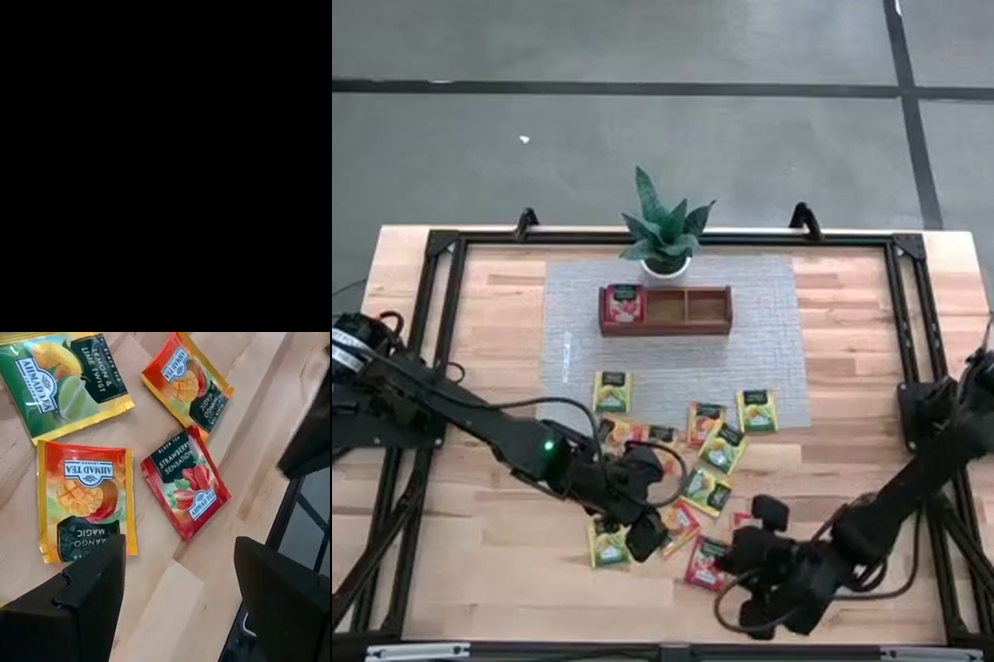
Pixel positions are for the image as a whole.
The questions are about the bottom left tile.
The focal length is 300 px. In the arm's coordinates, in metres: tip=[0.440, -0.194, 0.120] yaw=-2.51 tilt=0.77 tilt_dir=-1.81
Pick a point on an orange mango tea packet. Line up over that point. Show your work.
Orange mango tea packet: at (85, 497)
Where the gripper would land: (80, 544)
Gap right in the image ≈ 0.001 m
Gap up in the image ≈ 0.030 m
Image right, in the arm's axes = (cos(yaw), sin(yaw)) = (cos(-2.51), sin(-2.51)) = (-0.807, -0.590)
Image up, in the arm's axes = (-sin(yaw), cos(yaw)) = (0.590, -0.807)
Move = gap right × image right + gap up × image up = 0.001 × (-0.807, -0.590) + 0.030 × (0.590, -0.807) = (0.017, -0.025) m
Goal = tip + move = (0.440, -0.194) + (0.017, -0.025) = (0.457, -0.219) m
Length of the move = √(0.017² + (-0.025)²) = 0.030 m
Lined up before the move (within 0.02 m)? 0.030 ≥ 0.02, so no
